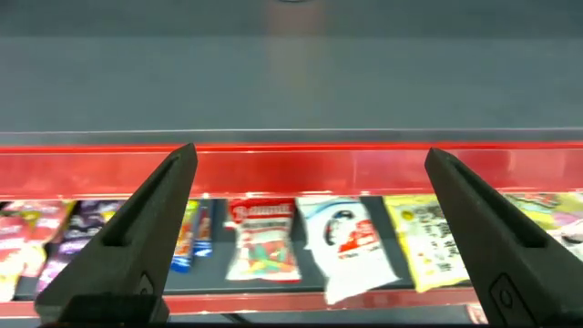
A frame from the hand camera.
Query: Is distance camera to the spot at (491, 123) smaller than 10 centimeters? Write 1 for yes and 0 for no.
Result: 0
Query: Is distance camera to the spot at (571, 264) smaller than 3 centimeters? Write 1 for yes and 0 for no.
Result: 0
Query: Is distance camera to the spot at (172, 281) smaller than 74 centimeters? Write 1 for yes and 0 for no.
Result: 1
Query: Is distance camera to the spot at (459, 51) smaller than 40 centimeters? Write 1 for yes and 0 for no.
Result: 1
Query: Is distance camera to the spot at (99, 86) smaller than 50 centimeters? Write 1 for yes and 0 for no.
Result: 1
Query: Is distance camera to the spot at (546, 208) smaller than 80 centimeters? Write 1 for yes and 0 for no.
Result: 1
